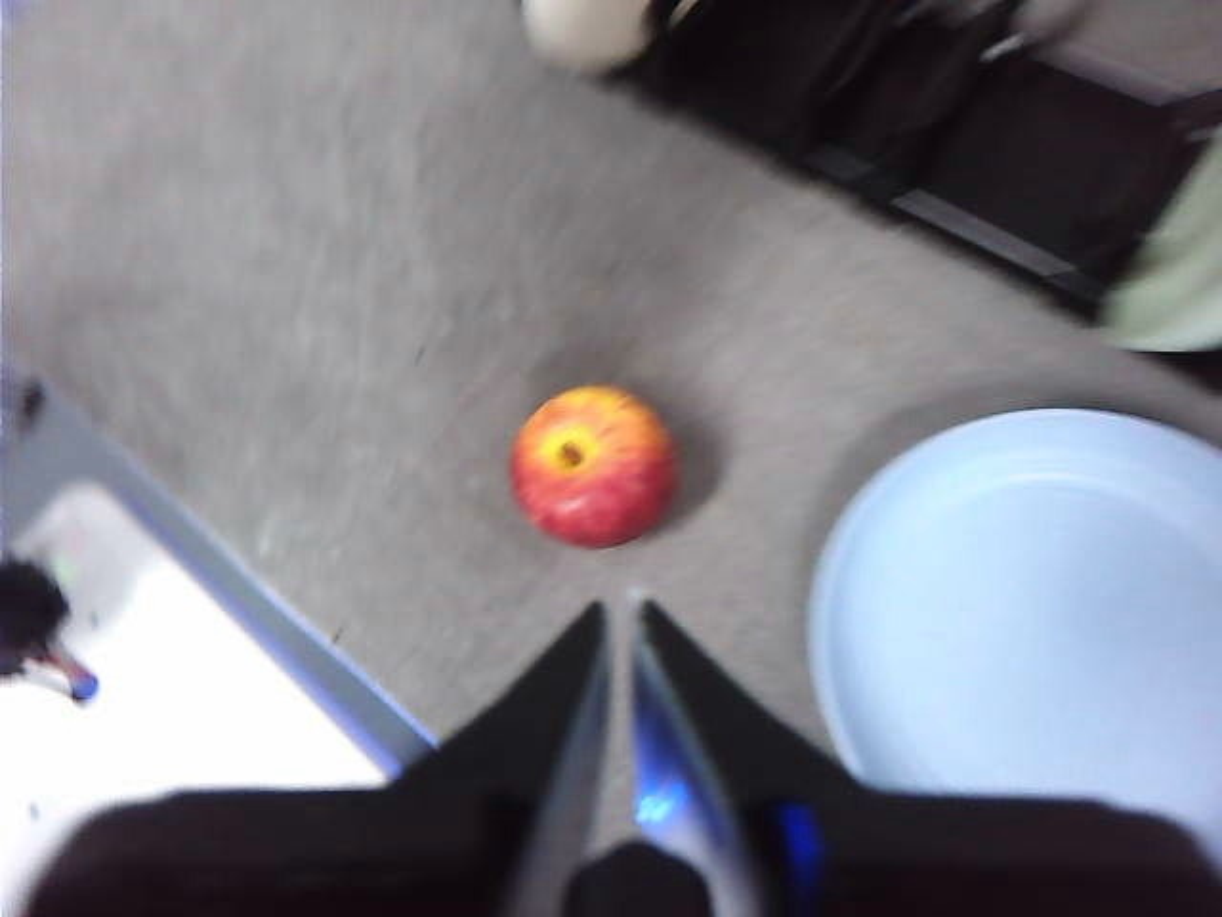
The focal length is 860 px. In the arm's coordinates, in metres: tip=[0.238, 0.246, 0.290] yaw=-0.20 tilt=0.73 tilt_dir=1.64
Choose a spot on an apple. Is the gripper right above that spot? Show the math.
Apple: pixel (594, 465)
Going straight down, the gripper lands at: (760, 708)
Gap right in the picture ≈ -0.061 m
Gap up in the picture ≈ 0.097 m
Picture right, in the arm's axes = (cos(yaw), sin(yaw)) = (cos(-0.20), sin(-0.20)) = (0.980, -0.199)
Picture up, in the arm's axes = (-sin(yaw), cos(yaw)) = (0.199, 0.980)
Move = gap right × picture right + gap up × picture up = -0.061 × (0.980, -0.199) + 0.097 × (0.199, 0.980) = (-0.040, 0.107) m
New position = tip + move = (0.238, 0.246) + (-0.040, 0.107) = (0.198, 0.353) m
Distance to move = √((-0.040)² + 0.107²) = 0.114 m
Lined up (within 0.02 m)? 0.114 ≥ 0.02, so no
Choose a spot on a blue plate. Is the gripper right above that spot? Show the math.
Blue plate: pixel (1032, 612)
Going straight down, the gripper lands at: (760, 708)
Gap right in the picture ≈ 0.116 m
Gap up in the picture ≈ 0.039 m
Picture right, in the arm's axes = (cos(yaw), sin(yaw)) = (cos(-0.20), sin(-0.20)) = (0.980, -0.199)
Picture up, in the arm's axes = (-sin(yaw), cos(yaw)) = (0.199, 0.980)
Move = gap right × picture right + gap up × picture up = 0.116 × (0.980, -0.199) + 0.039 × (0.199, 0.980) = (0.121, 0.015) m
New position = tip + move = (0.238, 0.246) + (0.121, 0.015) = (0.359, 0.261) m
Distance to move = √(0.121² + 0.015²) = 0.122 m
Lined up (within 0.02 m)? 0.122 ≥ 0.02, so no
